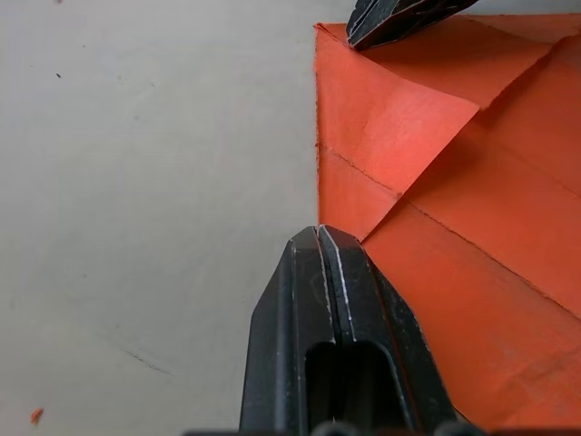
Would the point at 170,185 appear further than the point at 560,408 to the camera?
Yes

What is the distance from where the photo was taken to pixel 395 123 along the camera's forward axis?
11.3cm

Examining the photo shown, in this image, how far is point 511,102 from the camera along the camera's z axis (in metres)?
0.11

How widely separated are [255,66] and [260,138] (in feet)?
0.11

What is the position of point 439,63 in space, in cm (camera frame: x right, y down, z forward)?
(5.1, -5.3, 12.1)

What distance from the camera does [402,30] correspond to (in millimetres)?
126

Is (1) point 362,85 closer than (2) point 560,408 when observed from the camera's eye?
No

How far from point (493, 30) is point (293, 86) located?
7.5 centimetres

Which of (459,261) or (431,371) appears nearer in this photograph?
(431,371)

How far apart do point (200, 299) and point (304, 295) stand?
39 mm

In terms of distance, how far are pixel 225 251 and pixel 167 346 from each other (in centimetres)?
2.8

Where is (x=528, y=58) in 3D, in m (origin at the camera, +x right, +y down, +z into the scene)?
(0.081, -0.054, 0.121)

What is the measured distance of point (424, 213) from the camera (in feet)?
0.34

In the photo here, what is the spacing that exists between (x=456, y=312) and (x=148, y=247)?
85 millimetres

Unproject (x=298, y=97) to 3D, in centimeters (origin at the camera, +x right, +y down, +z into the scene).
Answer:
(0.3, -4.2, 12.5)

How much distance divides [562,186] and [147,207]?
12.0cm

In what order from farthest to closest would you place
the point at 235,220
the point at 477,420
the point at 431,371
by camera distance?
1. the point at 235,220
2. the point at 477,420
3. the point at 431,371

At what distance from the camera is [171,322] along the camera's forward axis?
0.09 meters

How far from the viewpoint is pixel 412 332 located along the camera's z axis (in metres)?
0.06

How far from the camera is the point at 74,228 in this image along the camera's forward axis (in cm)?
10.4

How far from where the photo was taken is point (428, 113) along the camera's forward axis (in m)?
0.11

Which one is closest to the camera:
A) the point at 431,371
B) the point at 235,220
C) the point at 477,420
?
the point at 431,371

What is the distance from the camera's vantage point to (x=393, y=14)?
0.11 meters
